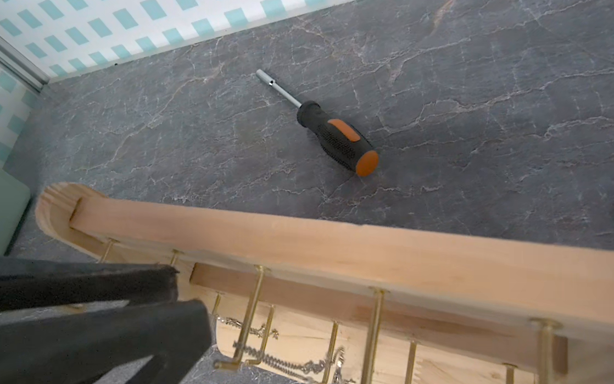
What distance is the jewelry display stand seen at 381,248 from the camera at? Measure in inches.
4.3 in
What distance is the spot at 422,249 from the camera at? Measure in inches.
4.1 in
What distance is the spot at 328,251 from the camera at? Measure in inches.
4.5 in
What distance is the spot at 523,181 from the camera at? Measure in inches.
11.5 in
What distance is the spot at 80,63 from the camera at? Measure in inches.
26.7 in
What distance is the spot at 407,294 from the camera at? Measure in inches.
4.1 in
